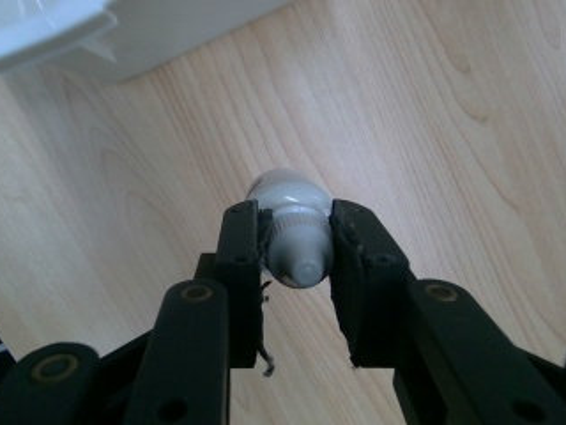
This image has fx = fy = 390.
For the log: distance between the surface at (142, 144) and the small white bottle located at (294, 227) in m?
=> 0.165 metres.
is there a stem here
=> Nope.
